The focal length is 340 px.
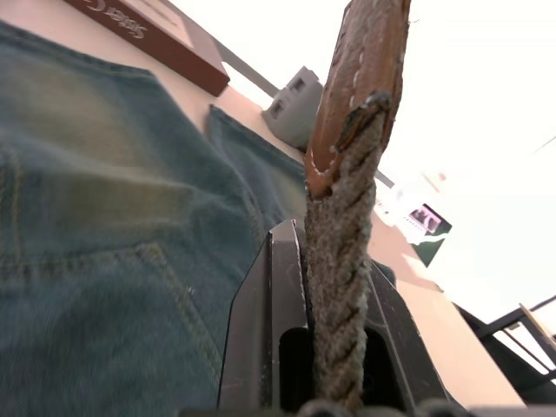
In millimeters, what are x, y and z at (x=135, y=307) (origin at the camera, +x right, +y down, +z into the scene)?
(-72, 51, 175)

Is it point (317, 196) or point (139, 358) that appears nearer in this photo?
point (317, 196)

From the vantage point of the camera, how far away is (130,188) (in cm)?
22.8

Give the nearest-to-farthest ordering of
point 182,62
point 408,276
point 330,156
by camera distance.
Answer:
point 330,156
point 182,62
point 408,276

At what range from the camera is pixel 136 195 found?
0.227m

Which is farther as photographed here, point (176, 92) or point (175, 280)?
point (176, 92)

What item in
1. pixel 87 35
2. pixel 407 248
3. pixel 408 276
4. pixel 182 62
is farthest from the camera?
pixel 407 248

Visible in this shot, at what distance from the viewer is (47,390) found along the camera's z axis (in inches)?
5.04

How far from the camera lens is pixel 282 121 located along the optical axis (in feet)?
1.834

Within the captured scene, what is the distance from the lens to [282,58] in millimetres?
779

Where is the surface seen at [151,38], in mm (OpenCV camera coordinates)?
(-152, -205, 413)

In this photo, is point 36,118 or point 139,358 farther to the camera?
point 36,118

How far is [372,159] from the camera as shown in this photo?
57 mm

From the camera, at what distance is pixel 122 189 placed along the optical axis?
8.71 inches

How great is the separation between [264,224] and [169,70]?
0.262 metres

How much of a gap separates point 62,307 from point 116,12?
0.363 m

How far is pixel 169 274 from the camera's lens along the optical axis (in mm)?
204

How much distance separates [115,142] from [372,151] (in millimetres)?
245

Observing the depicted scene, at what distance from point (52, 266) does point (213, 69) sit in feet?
1.240

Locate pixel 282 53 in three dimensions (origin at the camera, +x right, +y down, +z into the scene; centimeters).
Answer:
(1.3, -34.7, 77.0)

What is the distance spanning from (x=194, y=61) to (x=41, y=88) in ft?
0.792

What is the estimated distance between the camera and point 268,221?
1.052 feet

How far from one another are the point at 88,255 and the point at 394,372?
0.167 metres
